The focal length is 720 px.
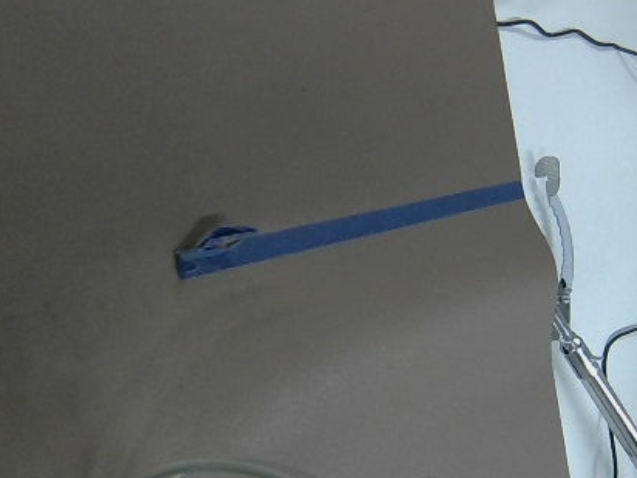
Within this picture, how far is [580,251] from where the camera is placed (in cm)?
65.0

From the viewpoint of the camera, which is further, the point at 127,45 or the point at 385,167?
the point at 385,167

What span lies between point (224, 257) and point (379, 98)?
11.4cm

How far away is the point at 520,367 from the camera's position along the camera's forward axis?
38.2 centimetres

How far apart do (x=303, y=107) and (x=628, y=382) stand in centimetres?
53.0

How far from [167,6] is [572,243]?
481 millimetres

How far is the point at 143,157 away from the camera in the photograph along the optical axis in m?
0.245

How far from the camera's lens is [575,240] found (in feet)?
2.123

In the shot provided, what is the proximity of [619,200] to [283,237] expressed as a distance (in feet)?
1.718

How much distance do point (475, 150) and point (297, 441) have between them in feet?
0.591

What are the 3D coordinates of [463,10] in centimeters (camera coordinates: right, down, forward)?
(7.4, -11.7, 37.9)

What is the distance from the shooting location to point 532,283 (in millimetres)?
393

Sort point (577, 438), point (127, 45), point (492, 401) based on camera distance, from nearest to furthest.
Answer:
point (127, 45), point (492, 401), point (577, 438)

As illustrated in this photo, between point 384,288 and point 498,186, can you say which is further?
point 498,186

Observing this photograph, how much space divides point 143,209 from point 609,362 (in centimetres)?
55.3

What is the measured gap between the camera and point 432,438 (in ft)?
1.089

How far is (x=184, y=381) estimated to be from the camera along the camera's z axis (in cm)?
24.6

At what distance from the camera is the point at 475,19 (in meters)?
0.386

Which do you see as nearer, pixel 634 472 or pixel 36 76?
pixel 36 76

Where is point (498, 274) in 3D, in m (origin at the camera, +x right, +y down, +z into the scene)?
(0.093, 0.019, 0.376)

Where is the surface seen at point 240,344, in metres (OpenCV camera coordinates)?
(-0.029, 0.039, 0.264)

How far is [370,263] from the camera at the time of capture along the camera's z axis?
315 millimetres

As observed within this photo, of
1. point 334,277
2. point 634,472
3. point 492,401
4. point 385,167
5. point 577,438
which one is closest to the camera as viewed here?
point 334,277
